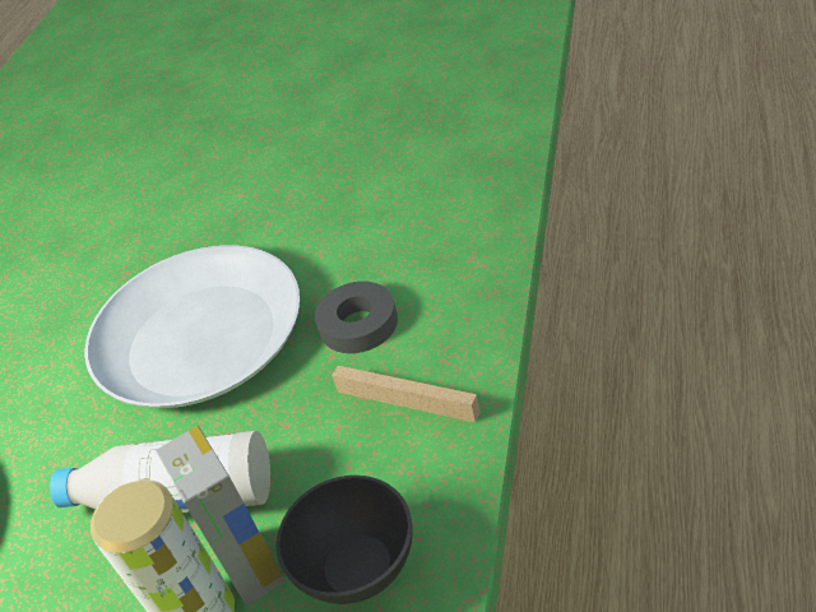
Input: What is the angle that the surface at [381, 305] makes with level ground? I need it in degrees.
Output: 0 degrees
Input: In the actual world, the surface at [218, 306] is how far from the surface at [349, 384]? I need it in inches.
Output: 7.4 inches
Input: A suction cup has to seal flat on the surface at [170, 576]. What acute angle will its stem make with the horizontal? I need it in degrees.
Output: 0 degrees
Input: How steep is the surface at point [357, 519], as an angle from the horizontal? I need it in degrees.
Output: 53 degrees
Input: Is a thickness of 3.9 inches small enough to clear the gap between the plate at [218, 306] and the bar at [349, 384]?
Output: no
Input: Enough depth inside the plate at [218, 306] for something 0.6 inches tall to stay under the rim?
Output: yes
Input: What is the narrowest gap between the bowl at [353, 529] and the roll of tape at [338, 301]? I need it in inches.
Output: 6.5 inches
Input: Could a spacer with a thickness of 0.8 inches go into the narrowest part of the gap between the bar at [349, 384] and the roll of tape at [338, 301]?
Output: yes
